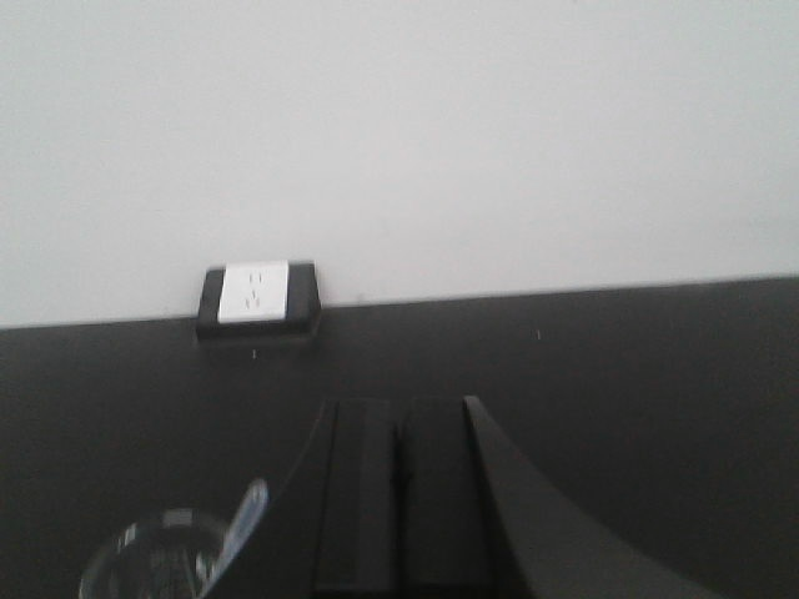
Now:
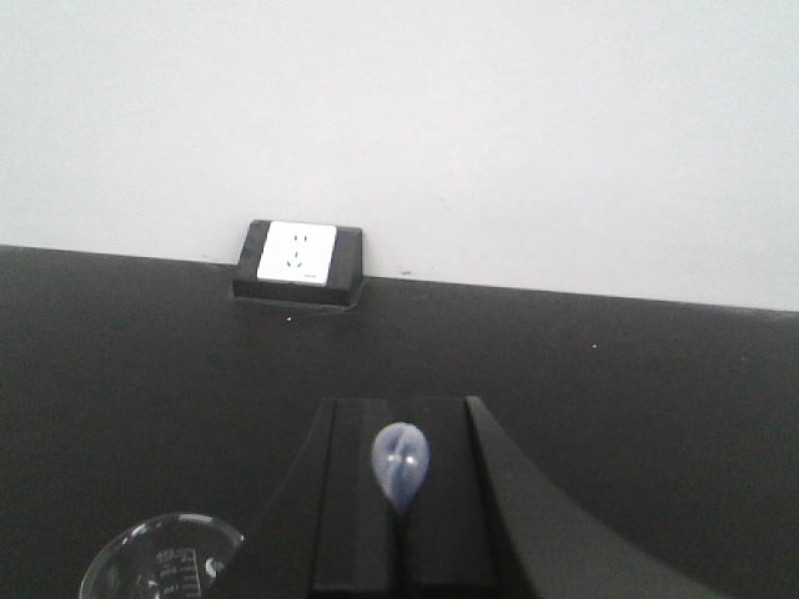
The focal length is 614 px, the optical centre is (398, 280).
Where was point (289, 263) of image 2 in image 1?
[247, 304]
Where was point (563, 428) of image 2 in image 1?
[517, 411]
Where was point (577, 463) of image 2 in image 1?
[532, 438]
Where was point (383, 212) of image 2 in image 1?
[330, 244]
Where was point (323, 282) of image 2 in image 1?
[283, 316]
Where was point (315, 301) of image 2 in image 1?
[276, 335]
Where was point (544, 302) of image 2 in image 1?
[491, 307]
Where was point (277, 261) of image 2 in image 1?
[236, 303]
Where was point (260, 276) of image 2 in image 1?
[221, 319]
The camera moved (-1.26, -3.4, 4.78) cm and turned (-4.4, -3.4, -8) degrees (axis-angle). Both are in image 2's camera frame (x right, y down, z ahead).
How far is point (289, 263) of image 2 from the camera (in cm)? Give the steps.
Same point in image 1: (247, 304)
Lens distortion: small
Corrected for the turn = (247, 304) rotated by (4.4, 3.4, 8) degrees = (286, 238)
Parallax in y = 238 - 263 = -25 px
Pixels from centre = 238 - 280 = -42 px
Depth = (focal length * move down - pixels from centre * move ahead) / parallax = (614 * (-3.4) - (-42) * 4.78) / (-25) = (-2087.6 - (-200.76)) / (-25) = -1886.84 / (-25) = 75.5 cm
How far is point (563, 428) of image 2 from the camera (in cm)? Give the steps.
Same point in image 1: (517, 411)
Lens distortion: small
Corrected for the turn = (517, 411) rotated by (4.4, 3.4, 8) degrees = (537, 382)
Parallax in y = 382 - 428 = -46 px
Pixels from centre = 382 - 280 = 102 px
Depth = (focal length * move down - pixels from centre * move ahead) / parallax = (614 * (-3.4) - 102 * 4.78) / (-46) = (-2087.6 - 487.56) / (-46) = -2575.16 / (-46) = 56.0 cm
